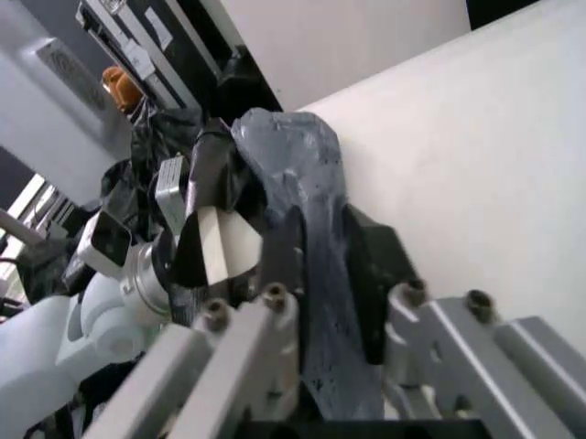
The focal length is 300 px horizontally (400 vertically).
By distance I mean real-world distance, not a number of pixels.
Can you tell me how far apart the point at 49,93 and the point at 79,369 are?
52.95 inches

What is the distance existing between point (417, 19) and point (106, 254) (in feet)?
1.70

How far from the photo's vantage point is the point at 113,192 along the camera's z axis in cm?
105.1

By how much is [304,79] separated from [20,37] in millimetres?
1343

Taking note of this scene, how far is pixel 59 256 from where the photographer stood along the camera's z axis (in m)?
1.07

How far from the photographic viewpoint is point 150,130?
1.01 m

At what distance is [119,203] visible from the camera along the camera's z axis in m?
1.02

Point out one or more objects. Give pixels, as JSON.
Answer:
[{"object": "film", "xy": [316, 274]}]

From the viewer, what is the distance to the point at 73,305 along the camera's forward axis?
1.255 ft

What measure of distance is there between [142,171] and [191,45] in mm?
446

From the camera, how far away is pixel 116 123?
1650 mm

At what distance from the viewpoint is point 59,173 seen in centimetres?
139.1

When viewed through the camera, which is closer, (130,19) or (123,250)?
(123,250)

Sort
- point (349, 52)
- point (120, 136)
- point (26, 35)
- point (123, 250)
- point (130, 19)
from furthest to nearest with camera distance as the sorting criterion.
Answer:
1. point (120, 136)
2. point (26, 35)
3. point (130, 19)
4. point (349, 52)
5. point (123, 250)

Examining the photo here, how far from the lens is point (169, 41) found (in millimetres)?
1130

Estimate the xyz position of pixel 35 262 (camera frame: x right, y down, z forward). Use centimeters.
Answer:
(-92.6, 11.6, 108.0)

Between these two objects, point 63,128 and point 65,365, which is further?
point 63,128

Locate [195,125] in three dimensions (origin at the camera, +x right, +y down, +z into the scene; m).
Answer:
(-0.344, -0.263, 1.098)
